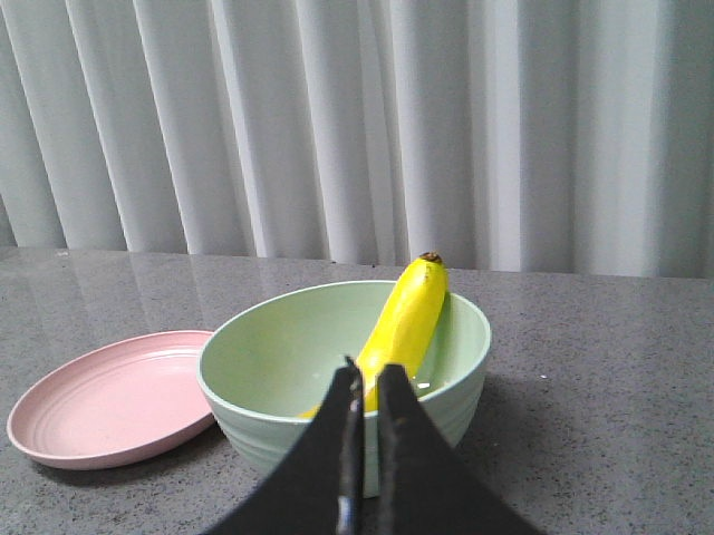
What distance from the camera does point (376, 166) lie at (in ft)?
2.537

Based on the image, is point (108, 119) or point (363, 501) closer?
point (363, 501)

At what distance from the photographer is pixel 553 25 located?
2.034 ft

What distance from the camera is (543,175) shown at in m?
0.677

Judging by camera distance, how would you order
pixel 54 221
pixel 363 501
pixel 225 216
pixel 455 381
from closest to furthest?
pixel 363 501
pixel 455 381
pixel 225 216
pixel 54 221

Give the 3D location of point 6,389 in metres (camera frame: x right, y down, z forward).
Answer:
(-0.356, 0.134, 0.551)

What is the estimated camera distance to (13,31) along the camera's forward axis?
2.849 ft

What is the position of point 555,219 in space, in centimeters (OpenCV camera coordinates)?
(24.6, -4.7, 69.7)

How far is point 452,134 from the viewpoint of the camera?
2.317ft

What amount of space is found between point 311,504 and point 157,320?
660mm

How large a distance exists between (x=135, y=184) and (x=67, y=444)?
571 mm

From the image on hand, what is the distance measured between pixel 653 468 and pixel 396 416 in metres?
0.344

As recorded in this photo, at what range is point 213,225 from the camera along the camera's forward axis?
909 mm

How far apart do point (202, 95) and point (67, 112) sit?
0.264m

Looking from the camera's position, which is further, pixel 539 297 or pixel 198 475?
pixel 539 297

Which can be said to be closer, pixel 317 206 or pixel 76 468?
pixel 76 468

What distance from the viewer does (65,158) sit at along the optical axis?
0.938 meters

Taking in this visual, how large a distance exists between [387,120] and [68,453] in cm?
52.8

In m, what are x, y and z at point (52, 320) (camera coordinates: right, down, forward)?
(-0.399, 0.084, 0.714)

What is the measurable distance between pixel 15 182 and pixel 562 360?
0.997m

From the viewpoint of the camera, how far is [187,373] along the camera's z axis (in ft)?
1.740

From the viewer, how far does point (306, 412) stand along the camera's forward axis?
16.54 inches

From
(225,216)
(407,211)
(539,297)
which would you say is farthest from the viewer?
(225,216)
